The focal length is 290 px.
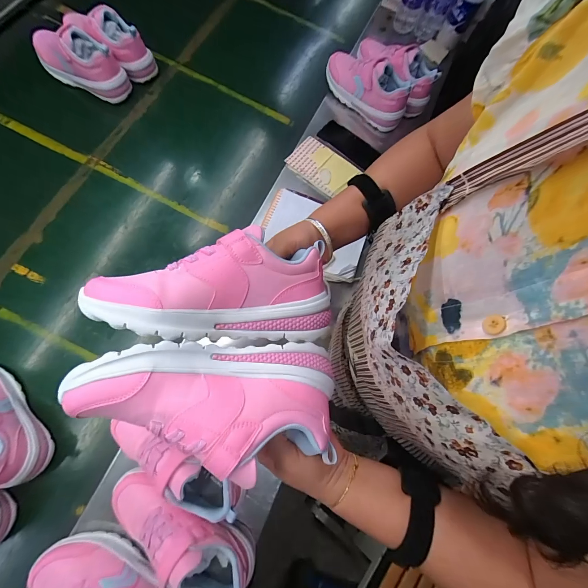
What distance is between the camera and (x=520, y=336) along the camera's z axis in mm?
167

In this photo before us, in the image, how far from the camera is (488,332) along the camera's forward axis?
18.0 centimetres

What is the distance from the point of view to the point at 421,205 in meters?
0.231

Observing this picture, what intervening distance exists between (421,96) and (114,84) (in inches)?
27.69

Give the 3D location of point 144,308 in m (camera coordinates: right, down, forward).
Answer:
(-0.124, 0.012, 0.239)

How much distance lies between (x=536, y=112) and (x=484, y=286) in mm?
112

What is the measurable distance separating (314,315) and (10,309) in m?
0.600

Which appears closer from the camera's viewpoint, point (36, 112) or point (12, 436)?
point (12, 436)

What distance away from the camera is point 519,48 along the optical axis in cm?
18.8

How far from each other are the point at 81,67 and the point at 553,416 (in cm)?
93.1

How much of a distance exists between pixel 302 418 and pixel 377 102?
704 mm

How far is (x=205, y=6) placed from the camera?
0.904 meters

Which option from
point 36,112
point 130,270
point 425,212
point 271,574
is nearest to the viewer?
point 425,212

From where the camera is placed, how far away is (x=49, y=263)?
56.6cm

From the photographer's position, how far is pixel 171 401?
226mm

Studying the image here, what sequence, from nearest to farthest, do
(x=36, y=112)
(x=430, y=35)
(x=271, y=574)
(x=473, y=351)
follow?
(x=473, y=351), (x=36, y=112), (x=430, y=35), (x=271, y=574)

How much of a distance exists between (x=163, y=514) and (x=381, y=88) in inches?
35.14

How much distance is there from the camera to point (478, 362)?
0.182 metres

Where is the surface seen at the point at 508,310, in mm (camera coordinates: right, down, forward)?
(129, 10, 174)

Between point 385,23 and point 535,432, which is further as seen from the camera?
point 385,23

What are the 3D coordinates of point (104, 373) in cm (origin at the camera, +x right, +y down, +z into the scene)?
(-14.3, 6.0, 21.8)

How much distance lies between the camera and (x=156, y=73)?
699 mm
